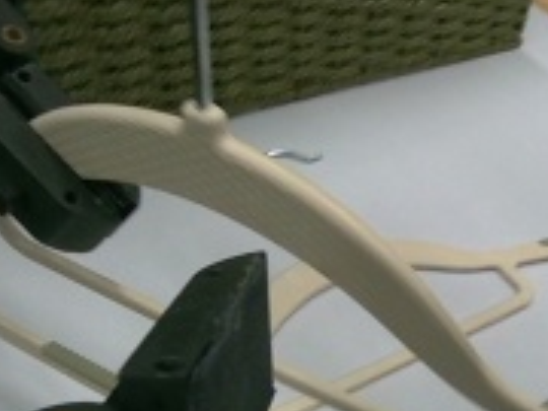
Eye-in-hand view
Input: Find the depth of the spot at pixel (x=147, y=172). I need it in m. Use a full sentence.
Output: The distance from the camera to the spot at pixel (x=147, y=172) is 0.146 metres.
Input: Can you estimate how far the spot at pixel (x=385, y=80) is from the spot at pixel (x=327, y=178)? I need it in m. Use a full sentence.
Output: Going straight from the spot at pixel (x=327, y=178) to the spot at pixel (x=385, y=80) covers 0.111 metres.
Input: What's the z-distance of the spot at pixel (x=153, y=382) from the camera? I need it in m. Use a full sentence.
Output: From the look of it, the spot at pixel (x=153, y=382) is 0.073 metres from the camera.
Input: How far into the scene is the spot at pixel (x=476, y=28), counting from the camera? I need it in m. Use a full sentence.
Output: Along the camera's viewing axis, the spot at pixel (x=476, y=28) is 0.442 metres out.
Input: what's the real distance the spot at pixel (x=522, y=123) to the spot at pixel (x=318, y=309)
I need it in m. Use a full sentence.
Output: In the real scene, the spot at pixel (x=522, y=123) and the spot at pixel (x=318, y=309) are separated by 0.202 metres, point to point.
Input: How far is the spot at pixel (x=327, y=178) from me, looking through this camera? I need it in m. Use a full sentence.
Output: The camera's distance to the spot at pixel (x=327, y=178) comes out to 0.361 metres.
